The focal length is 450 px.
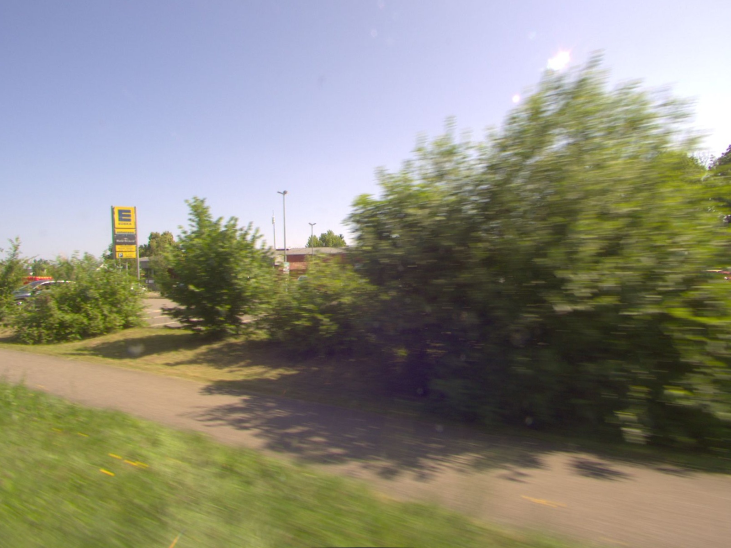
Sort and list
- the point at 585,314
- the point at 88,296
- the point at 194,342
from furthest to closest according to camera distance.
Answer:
the point at 88,296, the point at 194,342, the point at 585,314

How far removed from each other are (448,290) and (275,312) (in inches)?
222

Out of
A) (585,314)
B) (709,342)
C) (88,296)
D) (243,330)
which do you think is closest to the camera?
(585,314)

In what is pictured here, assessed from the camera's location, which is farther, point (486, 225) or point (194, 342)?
point (194, 342)

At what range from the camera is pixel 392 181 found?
7.61m

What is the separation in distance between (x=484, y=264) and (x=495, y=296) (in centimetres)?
76

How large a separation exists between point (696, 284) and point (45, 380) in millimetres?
9683

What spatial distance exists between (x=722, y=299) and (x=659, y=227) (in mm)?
1159

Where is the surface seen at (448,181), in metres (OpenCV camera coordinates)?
(1.12, -1.20, 6.08)

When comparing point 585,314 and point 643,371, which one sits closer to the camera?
point 585,314

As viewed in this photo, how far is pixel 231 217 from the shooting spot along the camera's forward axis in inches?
419

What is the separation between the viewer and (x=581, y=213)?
488cm

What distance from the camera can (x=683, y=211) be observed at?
14.7 feet

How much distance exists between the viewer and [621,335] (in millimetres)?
5041

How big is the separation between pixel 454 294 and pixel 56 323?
12.9 m

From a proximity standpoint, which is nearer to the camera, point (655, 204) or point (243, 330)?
point (655, 204)

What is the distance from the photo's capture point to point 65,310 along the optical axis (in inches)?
537

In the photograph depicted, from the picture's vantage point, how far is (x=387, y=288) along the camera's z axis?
6.56 m

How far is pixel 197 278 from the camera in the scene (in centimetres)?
1121

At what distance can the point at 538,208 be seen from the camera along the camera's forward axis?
522 centimetres

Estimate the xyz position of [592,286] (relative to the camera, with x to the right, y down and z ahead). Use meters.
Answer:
(2.59, 0.14, 5.15)

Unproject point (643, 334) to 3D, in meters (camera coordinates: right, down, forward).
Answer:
(3.03, 0.64, 4.90)

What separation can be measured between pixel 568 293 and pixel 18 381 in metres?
7.69
